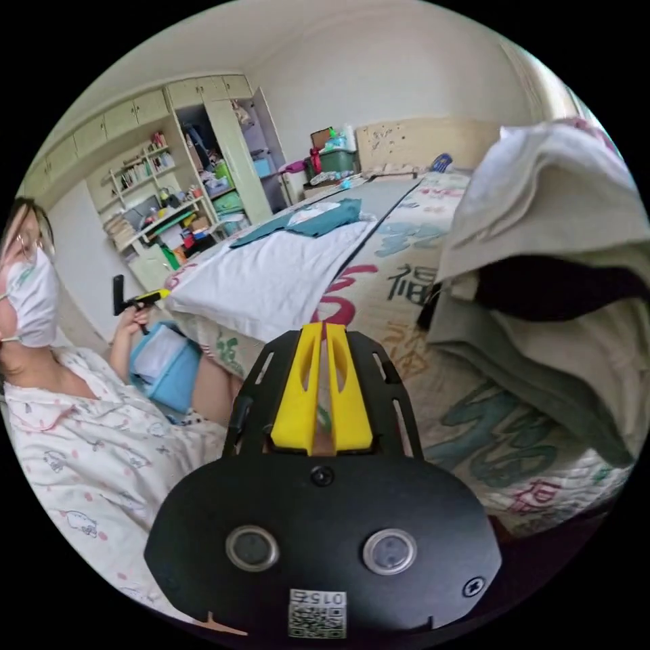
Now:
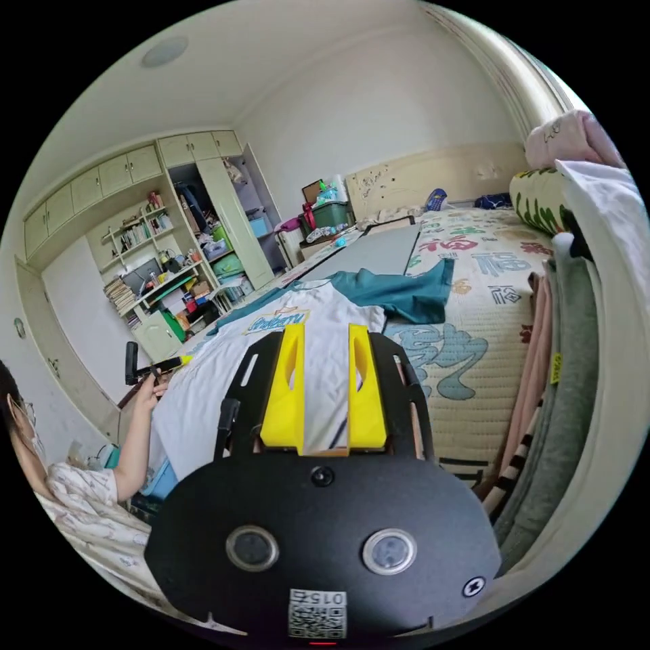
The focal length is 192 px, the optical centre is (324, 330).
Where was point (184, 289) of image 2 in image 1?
[182, 225]
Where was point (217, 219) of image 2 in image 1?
[220, 157]
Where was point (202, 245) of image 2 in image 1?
[204, 182]
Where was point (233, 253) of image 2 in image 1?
[234, 191]
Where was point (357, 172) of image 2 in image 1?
[369, 126]
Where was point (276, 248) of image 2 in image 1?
[278, 189]
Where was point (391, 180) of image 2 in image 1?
[401, 138]
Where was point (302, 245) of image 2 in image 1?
[305, 187]
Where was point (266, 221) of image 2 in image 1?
[270, 162]
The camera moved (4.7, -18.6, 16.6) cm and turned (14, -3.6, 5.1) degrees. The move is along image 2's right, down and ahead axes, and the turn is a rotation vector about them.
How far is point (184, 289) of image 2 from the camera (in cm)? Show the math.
Match in image 1: (182, 225)
Lens distortion: too large to triangulate
Depth by eye ≈ 257.2 cm
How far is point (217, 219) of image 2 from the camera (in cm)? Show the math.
Match in image 1: (220, 157)
Lens distortion: too large to triangulate
Depth by eye ≈ 257.8 cm
